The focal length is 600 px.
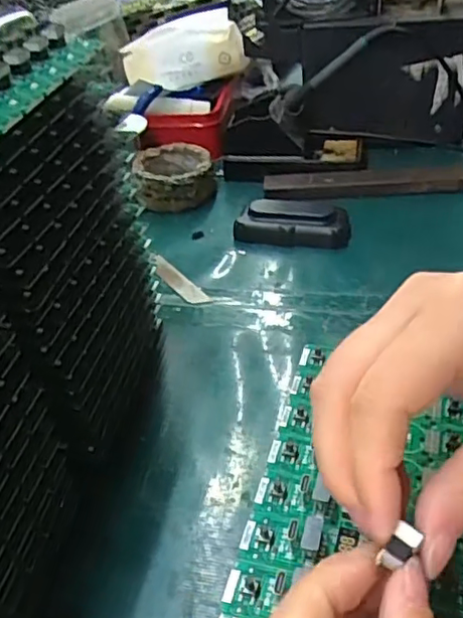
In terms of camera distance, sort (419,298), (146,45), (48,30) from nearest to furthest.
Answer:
(419,298)
(48,30)
(146,45)

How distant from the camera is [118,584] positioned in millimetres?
326

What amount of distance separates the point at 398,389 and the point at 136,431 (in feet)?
0.93

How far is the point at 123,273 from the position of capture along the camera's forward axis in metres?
0.41

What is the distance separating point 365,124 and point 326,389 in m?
0.56

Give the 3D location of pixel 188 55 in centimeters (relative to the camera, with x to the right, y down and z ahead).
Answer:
(-4.8, -28.9, 71.1)

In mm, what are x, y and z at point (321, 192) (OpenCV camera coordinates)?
(94, -120, 628)

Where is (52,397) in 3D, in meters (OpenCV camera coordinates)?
(-0.097, 0.049, 0.332)

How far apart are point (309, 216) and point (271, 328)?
13.5cm

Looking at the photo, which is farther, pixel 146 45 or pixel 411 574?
pixel 146 45

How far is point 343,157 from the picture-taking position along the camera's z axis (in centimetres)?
65.4

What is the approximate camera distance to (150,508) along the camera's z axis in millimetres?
364

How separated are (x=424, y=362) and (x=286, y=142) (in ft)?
1.70

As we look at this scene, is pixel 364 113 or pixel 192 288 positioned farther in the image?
pixel 364 113

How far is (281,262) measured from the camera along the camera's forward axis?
1.814 ft

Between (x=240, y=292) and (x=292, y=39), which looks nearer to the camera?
(x=240, y=292)

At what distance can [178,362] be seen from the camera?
1.524 feet

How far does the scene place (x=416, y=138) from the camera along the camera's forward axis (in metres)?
0.69

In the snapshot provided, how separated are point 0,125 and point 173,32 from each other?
497mm

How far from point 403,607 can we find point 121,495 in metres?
0.25

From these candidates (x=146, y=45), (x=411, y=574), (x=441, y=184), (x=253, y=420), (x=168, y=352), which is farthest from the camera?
(x=146, y=45)

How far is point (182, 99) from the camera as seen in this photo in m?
0.71

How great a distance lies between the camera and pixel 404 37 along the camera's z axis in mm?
608
